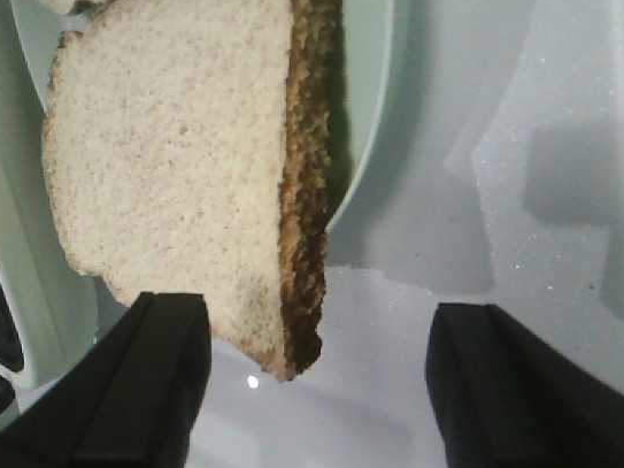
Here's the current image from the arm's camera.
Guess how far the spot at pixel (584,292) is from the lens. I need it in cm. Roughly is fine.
13 cm
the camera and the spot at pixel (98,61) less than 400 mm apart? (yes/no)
Yes
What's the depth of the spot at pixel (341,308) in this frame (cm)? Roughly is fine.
19 cm
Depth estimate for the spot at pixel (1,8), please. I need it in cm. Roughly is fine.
23 cm
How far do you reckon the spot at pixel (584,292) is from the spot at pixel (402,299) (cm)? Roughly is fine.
5 cm
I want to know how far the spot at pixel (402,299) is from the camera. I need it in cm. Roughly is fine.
17 cm
